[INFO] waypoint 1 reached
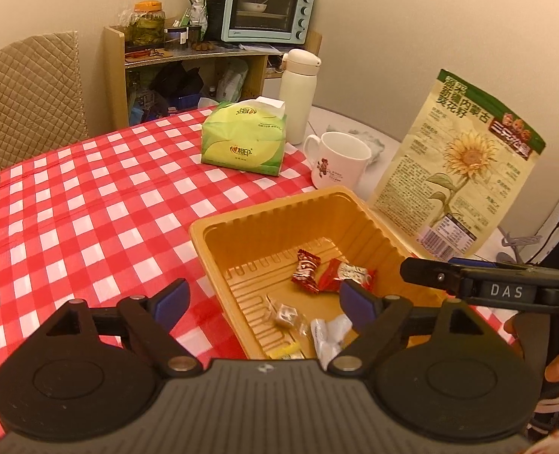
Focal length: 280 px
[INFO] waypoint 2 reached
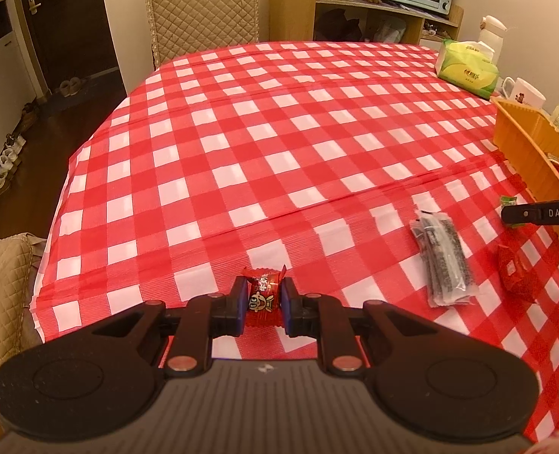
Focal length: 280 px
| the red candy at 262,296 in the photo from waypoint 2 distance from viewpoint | 14 cm |
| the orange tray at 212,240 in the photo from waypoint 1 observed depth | 28 cm |
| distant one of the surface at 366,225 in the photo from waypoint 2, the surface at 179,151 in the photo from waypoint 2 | The surface at 179,151 in the photo from waypoint 2 |
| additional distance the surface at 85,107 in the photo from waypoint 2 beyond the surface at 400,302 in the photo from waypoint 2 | 154 cm |
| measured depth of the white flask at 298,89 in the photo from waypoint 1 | 47 cm |
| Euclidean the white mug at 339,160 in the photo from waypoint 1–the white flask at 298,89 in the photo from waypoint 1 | 18 cm |
